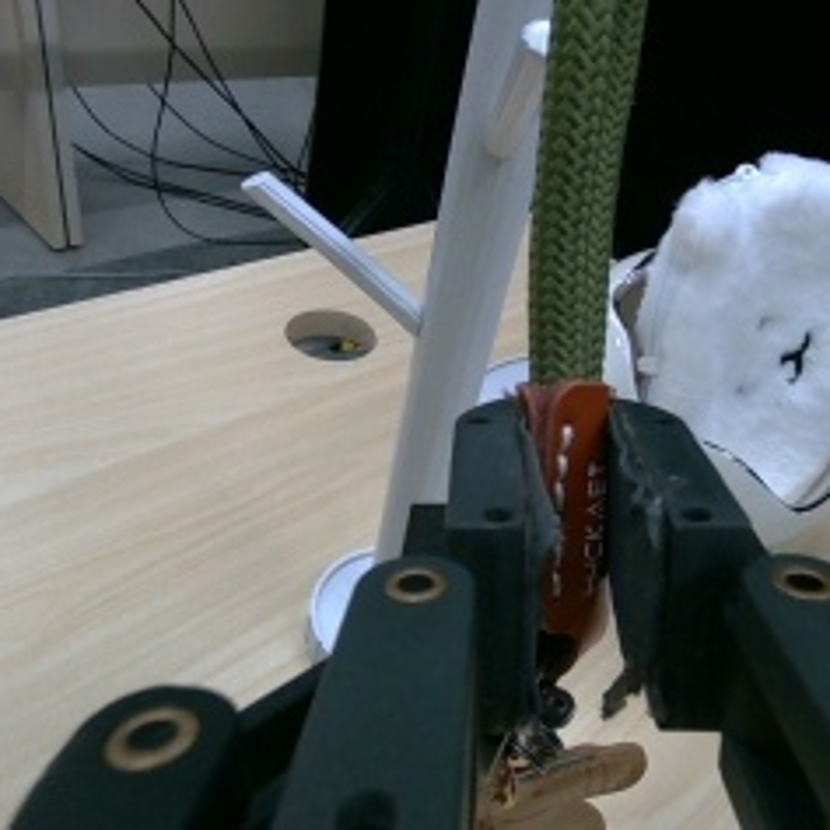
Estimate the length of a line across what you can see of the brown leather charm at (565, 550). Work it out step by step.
Real size ≈ 3.7 cm
Edge pixels: (565, 383), (565, 670)
Size in the image = 670 - 383 = 287 px
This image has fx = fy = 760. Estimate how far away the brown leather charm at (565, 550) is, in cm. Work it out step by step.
Depth = focal length × real size / size in the image = 760 × 3.7 / 287 = 9.8 cm
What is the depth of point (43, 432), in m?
0.316
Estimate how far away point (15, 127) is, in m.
1.433
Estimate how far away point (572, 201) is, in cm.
9.4
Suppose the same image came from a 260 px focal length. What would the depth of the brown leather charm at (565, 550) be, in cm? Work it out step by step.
Depth = focal length × real size / size in the image = 260 × 3.7 / 287 = 3.4 cm
